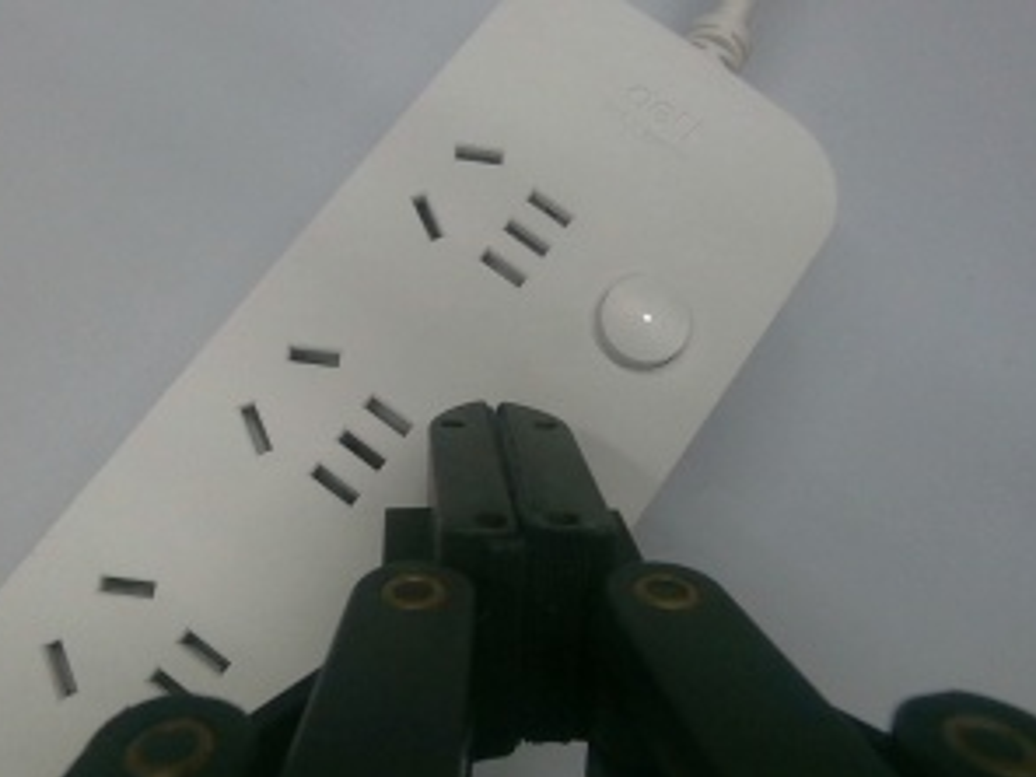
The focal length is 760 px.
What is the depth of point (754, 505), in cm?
14.5
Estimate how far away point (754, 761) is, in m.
0.051
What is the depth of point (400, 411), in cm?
11.2
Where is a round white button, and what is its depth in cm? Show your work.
Position in the image: (645, 323)
Edge pixels: (602, 298), (678, 355)
Size in pixels = sqrt((678 - 602)**2 + (355 - 298)**2) = 95 px
Actual size ~ 1.4 cm
Depth = focal length * actual size / size in pixels = 760 * 1.4 / 95 = 11.2 cm
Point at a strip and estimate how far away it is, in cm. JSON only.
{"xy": [197, 516], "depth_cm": 10.8}
